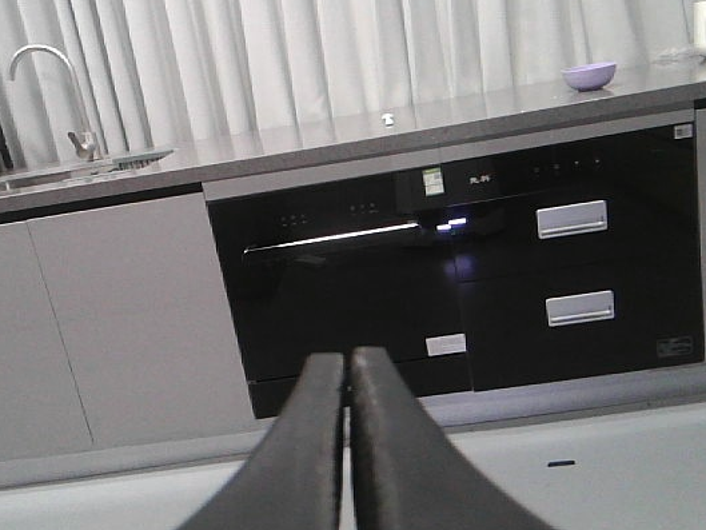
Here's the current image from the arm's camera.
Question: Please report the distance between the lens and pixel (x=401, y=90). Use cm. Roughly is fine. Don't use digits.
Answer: Two hundred thirteen centimetres.

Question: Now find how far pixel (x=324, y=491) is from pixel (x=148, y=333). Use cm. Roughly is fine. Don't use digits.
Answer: One hundred seventy-three centimetres.

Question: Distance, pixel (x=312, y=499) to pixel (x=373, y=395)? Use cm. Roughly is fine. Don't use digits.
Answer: Three centimetres.

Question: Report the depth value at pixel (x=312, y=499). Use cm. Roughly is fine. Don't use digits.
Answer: Seven centimetres.

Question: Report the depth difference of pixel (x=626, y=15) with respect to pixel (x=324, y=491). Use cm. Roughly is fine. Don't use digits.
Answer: One hundred ninety-four centimetres.

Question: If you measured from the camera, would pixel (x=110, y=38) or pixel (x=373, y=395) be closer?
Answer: Pixel (x=373, y=395).

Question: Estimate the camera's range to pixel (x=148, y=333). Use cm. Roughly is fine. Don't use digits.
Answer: One hundred seventy-two centimetres.

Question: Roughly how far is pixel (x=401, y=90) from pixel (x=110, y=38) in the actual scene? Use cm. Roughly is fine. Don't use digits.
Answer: Ninety-five centimetres.

